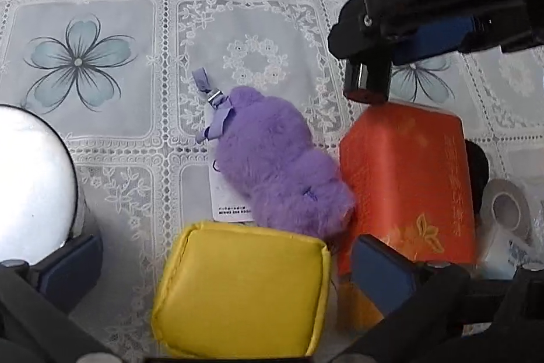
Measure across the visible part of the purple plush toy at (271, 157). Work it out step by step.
Real size ≈ 9.6 cm
Edge pixels: (228, 95), (326, 238)
Size in pixels = √((326 − 228)² + (238 − 95)²) = 173 px
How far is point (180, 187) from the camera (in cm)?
25.6
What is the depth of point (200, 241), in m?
0.172
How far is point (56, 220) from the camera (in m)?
0.145
